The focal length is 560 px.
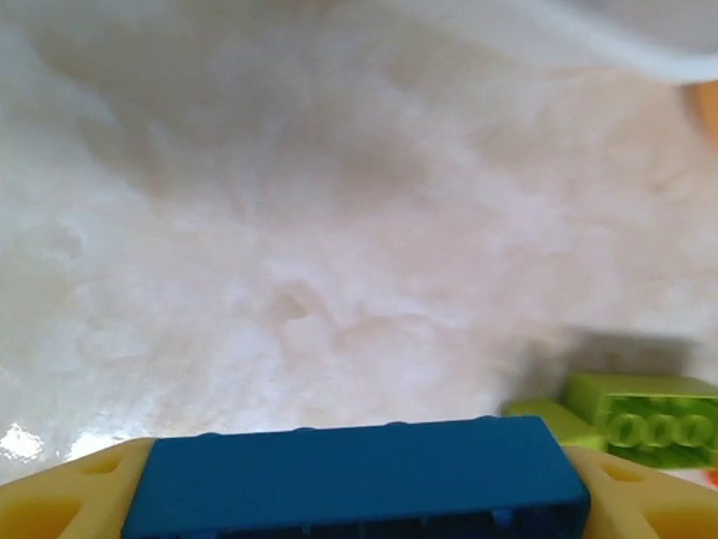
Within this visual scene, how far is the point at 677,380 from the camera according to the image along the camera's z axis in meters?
0.222

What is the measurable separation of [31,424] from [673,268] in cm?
23.4

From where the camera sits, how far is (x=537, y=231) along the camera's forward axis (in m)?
0.198

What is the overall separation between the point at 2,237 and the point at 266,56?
89 mm

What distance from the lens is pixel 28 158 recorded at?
0.148 meters

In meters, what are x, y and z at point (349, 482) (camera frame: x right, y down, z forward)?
(-0.001, 0.029, 0.075)

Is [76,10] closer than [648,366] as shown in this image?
Yes

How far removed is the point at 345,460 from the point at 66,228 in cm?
11.7

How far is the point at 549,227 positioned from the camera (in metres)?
0.199

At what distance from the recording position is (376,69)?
170 millimetres

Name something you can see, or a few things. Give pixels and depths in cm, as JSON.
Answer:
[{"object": "blue brick", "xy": [355, 493], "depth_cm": 7.3}, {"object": "white tub", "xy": [591, 0], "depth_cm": 18.2}]

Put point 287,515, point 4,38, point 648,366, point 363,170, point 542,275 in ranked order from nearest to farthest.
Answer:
point 287,515 → point 4,38 → point 363,170 → point 542,275 → point 648,366

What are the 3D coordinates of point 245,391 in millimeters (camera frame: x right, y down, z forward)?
(-37, 40, 179)

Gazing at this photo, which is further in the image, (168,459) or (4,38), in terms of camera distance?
(4,38)

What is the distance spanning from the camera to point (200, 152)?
0.160 meters

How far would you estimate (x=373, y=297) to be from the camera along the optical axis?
0.185m

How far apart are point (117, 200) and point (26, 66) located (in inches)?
1.59

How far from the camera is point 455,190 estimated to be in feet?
0.610
